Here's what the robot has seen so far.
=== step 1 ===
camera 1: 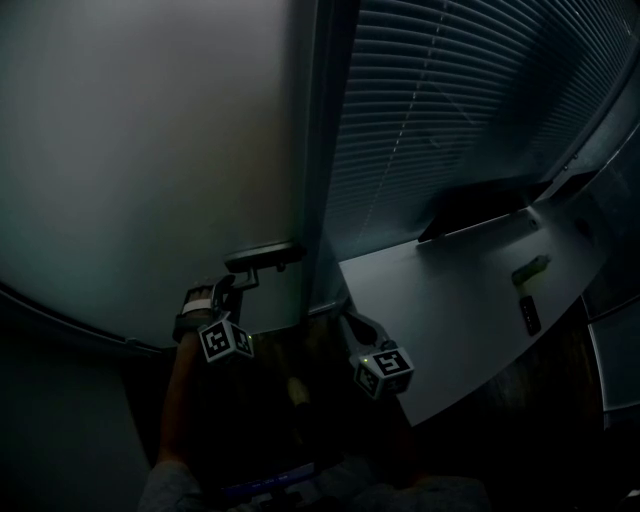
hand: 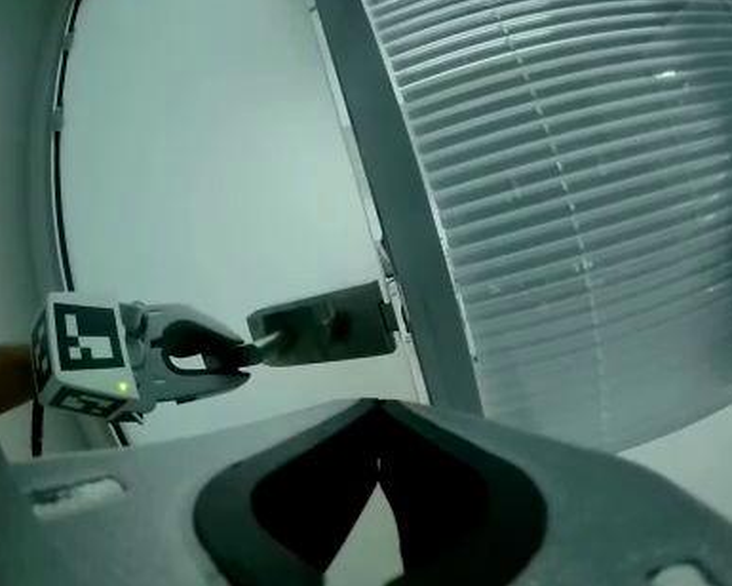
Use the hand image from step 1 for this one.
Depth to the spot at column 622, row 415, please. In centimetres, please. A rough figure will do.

27 cm

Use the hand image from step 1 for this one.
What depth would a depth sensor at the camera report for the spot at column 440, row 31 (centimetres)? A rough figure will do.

24 cm

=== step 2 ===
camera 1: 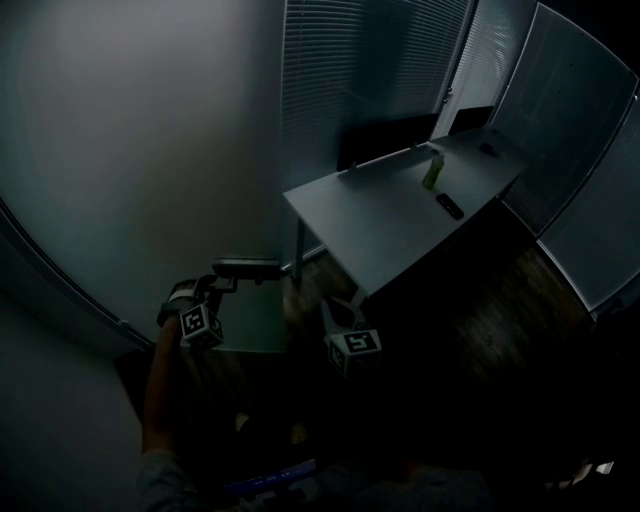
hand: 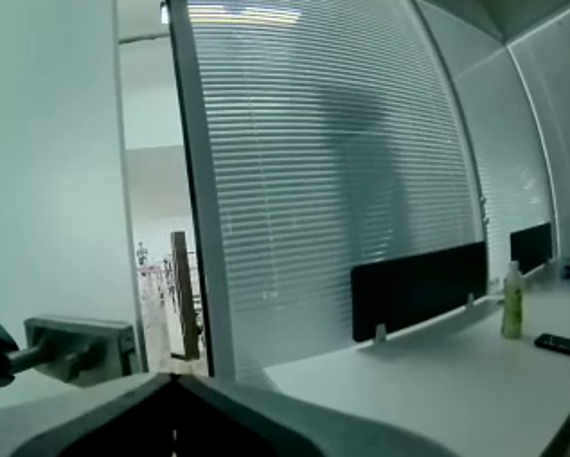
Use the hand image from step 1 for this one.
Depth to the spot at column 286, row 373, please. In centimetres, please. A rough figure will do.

42 cm

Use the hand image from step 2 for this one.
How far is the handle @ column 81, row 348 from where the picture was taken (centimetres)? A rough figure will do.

21 cm

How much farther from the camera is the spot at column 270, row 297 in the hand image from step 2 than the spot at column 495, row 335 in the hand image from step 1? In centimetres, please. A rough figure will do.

45 cm

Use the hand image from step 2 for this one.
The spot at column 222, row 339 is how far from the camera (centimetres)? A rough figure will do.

66 cm

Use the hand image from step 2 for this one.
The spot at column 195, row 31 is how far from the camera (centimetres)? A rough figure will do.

70 cm

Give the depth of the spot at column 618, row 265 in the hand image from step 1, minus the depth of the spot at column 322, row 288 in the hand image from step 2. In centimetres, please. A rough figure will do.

-58 cm

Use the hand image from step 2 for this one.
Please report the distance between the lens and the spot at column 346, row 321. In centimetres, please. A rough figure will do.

85 cm

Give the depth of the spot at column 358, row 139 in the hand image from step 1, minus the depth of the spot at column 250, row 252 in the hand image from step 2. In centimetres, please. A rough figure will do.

-45 cm

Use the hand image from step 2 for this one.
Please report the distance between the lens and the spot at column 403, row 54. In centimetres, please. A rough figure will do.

110 cm

